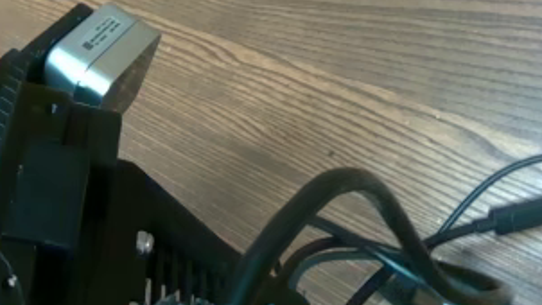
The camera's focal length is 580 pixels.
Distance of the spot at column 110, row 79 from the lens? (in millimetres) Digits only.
185
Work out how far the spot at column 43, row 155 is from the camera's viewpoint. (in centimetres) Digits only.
14
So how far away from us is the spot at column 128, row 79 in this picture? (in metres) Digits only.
0.20
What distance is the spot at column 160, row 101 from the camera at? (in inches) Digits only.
19
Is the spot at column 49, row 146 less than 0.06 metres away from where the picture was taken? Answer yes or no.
No
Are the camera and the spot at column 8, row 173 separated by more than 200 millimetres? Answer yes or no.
No
